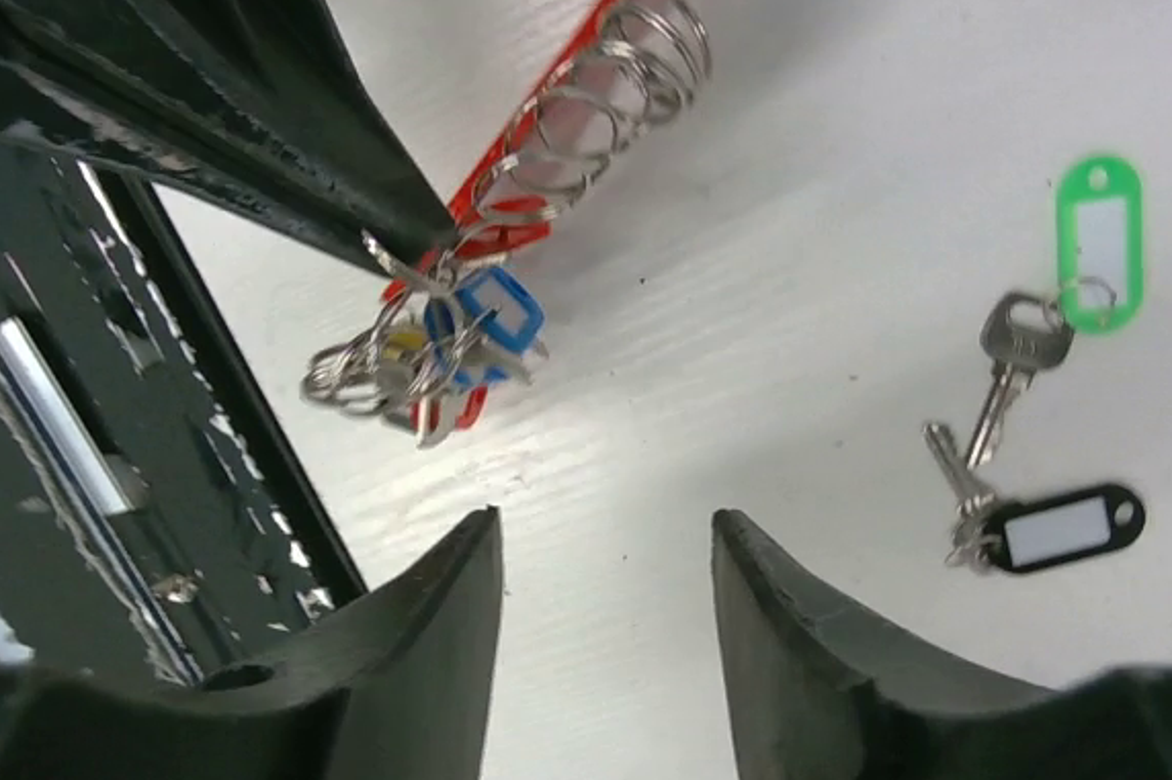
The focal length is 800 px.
Is the horizontal gap from the black-tagged key at [1050, 533] to the right edge bigger than half the image width? No.
To lose sight of the green-tagged key at [1099, 197] as quickly as possible by panning, which way should the camera go, right or left? Left.
Measuring in pixels up from the bottom edge of the photo, is the green-tagged key at [1099, 197] at a lesser height than the black-tagged key at [1050, 533]? No.
